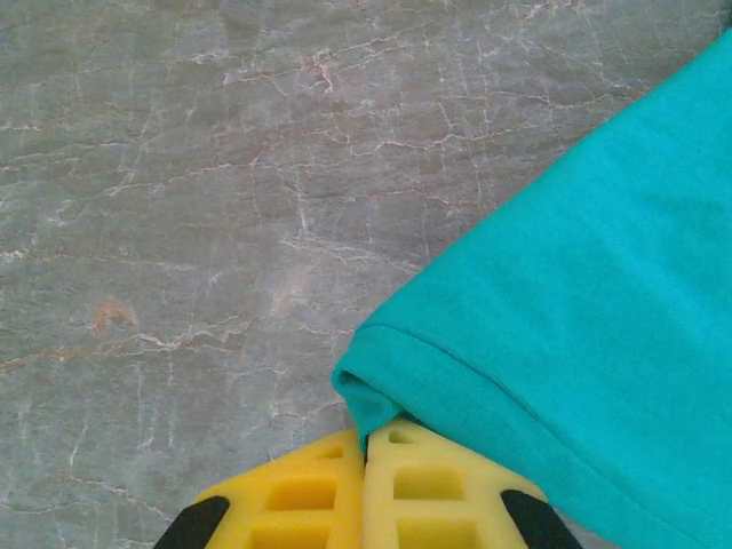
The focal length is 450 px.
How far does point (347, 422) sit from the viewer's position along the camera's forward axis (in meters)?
0.168

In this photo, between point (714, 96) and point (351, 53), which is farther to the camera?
point (351, 53)

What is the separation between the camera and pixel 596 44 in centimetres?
19.7

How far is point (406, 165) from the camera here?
0.623 ft

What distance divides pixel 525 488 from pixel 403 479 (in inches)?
0.72

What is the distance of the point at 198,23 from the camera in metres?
0.215

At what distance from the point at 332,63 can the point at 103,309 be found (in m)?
0.146

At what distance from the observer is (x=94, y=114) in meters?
0.207

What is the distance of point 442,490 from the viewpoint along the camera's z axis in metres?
0.072

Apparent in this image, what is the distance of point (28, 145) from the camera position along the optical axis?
0.206m

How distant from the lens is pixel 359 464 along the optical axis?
0.241 feet

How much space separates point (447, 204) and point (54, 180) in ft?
0.575

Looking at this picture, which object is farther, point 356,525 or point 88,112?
point 88,112

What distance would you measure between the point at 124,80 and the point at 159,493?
0.599 feet

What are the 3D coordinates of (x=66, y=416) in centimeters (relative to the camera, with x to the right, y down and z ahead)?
(-11.6, 5.6, 17.6)

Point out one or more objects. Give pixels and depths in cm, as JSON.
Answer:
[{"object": "teal cloth", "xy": [389, 395], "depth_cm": 9.1}]

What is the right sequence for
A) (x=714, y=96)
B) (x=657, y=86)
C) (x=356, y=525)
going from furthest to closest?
(x=657, y=86) → (x=714, y=96) → (x=356, y=525)

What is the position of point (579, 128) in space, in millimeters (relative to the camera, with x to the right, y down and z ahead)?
(92, -62, 188)
